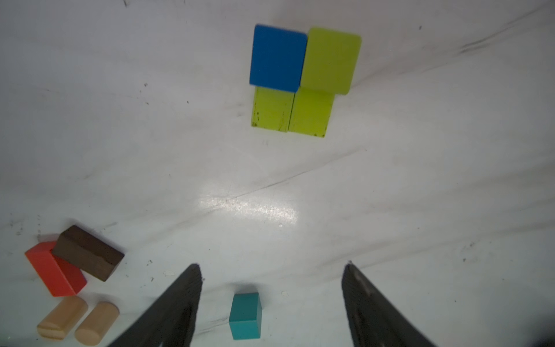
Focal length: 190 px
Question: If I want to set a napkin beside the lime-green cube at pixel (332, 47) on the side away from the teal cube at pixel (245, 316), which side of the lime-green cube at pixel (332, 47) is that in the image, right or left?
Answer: right

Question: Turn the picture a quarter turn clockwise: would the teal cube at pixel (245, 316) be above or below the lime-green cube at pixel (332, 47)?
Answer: above

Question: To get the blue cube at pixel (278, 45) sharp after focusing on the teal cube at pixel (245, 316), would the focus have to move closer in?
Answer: yes

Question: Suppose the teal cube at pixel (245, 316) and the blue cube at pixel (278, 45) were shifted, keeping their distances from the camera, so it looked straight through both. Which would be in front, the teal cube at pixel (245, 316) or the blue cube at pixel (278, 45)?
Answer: the blue cube

